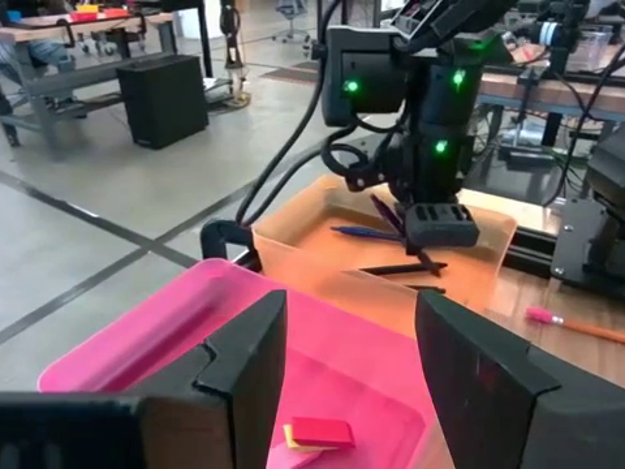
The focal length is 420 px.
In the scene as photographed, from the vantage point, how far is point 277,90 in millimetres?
4685

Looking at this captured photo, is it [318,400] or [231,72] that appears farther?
[231,72]

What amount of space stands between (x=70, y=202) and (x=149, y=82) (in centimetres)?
105.0

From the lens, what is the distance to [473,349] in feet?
0.243

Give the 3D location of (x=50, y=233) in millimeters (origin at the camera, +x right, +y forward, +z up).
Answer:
(-1430, 2312, 3)

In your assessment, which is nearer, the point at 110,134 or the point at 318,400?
the point at 318,400

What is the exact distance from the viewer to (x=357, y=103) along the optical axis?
340 mm

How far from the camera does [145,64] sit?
10.458 ft

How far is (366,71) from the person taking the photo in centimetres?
32.8

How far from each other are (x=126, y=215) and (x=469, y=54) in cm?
245.8

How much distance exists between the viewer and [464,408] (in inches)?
3.08

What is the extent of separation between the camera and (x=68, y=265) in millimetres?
2070

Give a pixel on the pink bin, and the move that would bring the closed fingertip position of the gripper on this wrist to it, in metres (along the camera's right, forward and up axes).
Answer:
(162, 345), offset (-0.155, 0.292, -0.086)

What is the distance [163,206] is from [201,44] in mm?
2899

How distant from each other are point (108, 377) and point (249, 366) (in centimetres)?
35.0

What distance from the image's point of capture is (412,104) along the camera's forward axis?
35.0cm

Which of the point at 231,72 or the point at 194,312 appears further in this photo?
the point at 231,72

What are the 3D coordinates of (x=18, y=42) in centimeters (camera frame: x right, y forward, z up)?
(-212.5, 307.6, 139.1)
